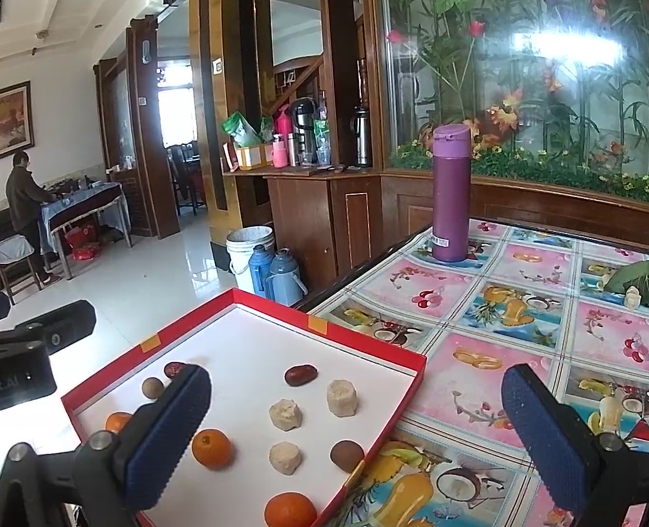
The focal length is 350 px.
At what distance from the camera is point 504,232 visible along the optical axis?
0.607m

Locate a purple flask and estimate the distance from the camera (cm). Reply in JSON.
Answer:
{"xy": [449, 192], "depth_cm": 51.0}

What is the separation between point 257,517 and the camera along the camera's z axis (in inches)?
7.38

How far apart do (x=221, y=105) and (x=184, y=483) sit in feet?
7.075

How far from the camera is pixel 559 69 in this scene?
3.072 ft

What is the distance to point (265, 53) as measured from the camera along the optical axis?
1998 mm

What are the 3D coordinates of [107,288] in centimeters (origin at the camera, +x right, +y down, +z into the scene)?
(-179.8, 19.6, 244.6)

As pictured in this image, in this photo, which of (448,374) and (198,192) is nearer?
(448,374)

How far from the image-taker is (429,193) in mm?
1428

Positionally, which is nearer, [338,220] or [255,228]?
[338,220]

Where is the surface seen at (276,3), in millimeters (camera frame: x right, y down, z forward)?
(-721, -3460, 3628)

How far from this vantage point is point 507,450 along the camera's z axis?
0.710 ft

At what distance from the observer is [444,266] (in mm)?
534

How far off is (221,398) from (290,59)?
5806mm

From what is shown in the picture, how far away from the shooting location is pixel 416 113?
141.2 cm

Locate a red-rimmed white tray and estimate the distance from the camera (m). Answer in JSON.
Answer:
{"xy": [381, 349], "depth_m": 0.324}

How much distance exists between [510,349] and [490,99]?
4.010 ft

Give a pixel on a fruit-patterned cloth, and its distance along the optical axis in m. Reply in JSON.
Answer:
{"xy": [639, 349], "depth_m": 0.269}

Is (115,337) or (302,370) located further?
(115,337)

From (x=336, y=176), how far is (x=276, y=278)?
1.921 ft
